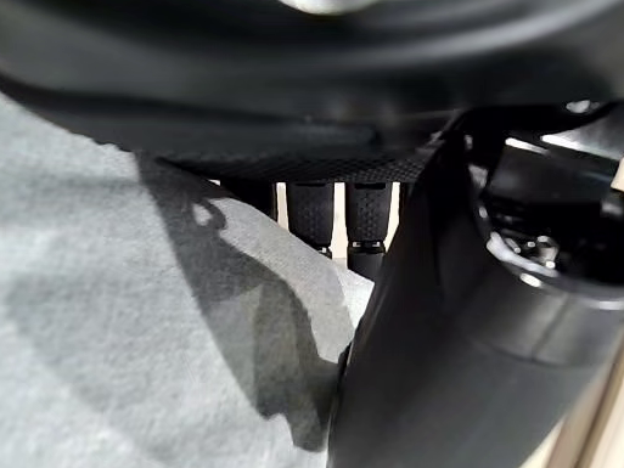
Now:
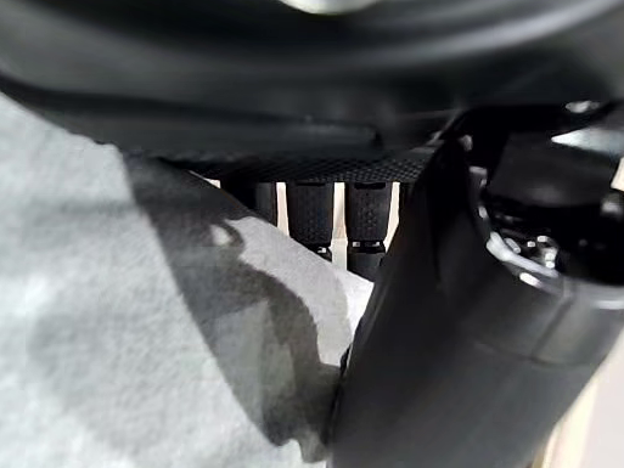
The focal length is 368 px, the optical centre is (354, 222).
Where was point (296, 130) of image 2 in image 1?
on the gripper
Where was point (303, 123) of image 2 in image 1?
on the gripper
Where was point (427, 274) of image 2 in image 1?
on the gripper
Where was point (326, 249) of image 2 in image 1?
on the gripper
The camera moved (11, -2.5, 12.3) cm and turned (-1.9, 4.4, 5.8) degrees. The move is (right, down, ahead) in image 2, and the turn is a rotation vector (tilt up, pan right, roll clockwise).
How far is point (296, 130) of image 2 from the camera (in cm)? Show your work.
Same point in image 1: it moves with the camera, so can't triangulate
Depth by eye ≈ 6.3 cm
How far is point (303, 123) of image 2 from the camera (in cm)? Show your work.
Same point in image 1: it moves with the camera, so can't triangulate
Depth by eye ≈ 6.1 cm
